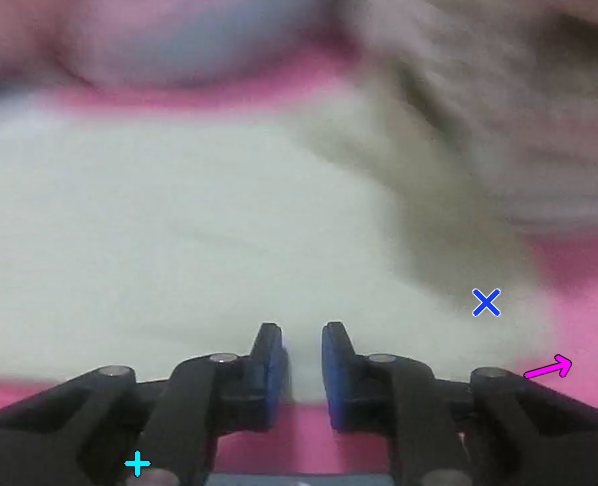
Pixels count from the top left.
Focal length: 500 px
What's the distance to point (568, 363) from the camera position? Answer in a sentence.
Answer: It's roughly 16.2 cm from the lens.
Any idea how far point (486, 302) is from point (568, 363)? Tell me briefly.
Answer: Straight line: 4.1 cm.
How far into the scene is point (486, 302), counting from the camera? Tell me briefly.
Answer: 18.4 cm or so.
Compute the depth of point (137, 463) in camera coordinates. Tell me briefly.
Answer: Looks like 6.2 cm.
